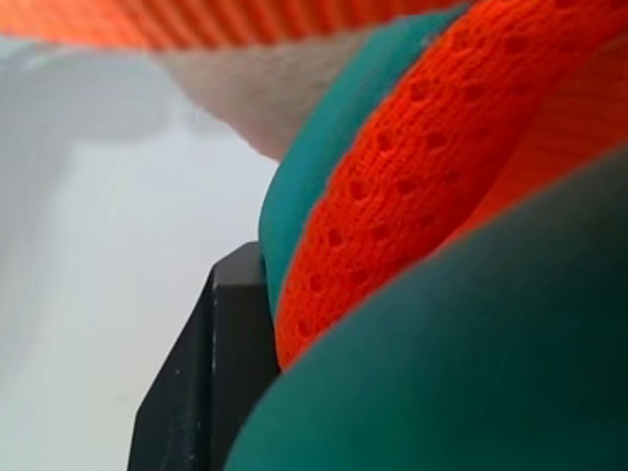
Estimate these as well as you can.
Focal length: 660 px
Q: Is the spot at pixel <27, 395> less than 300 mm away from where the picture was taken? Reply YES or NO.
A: YES
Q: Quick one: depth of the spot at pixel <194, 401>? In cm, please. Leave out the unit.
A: 6.8
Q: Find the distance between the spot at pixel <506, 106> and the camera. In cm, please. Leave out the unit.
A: 6.9
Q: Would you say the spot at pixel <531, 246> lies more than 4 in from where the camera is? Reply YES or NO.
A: NO
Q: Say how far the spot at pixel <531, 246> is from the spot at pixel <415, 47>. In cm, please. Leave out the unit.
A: 2.4
